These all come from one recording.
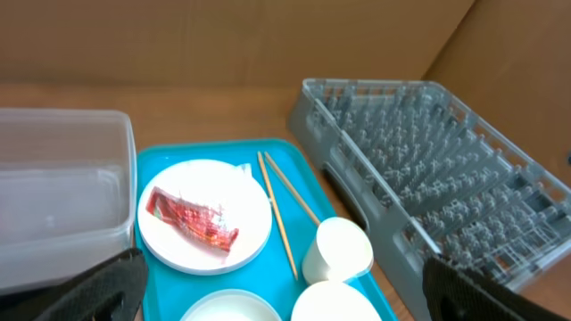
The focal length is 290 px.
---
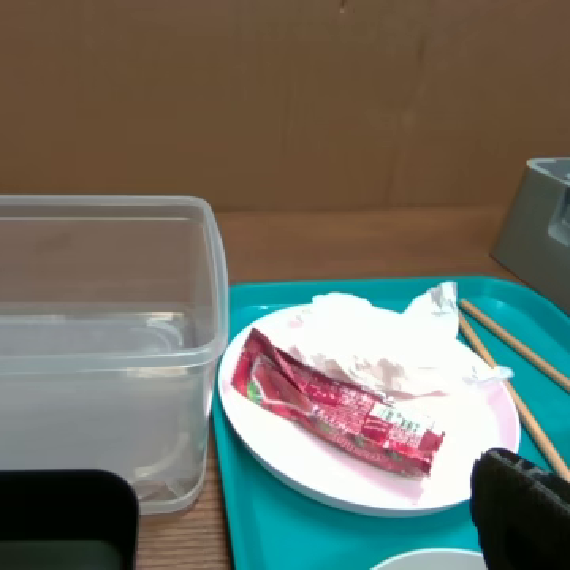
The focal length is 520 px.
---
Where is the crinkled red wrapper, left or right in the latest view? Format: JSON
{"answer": "right"}
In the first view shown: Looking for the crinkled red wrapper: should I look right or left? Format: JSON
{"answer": "left"}
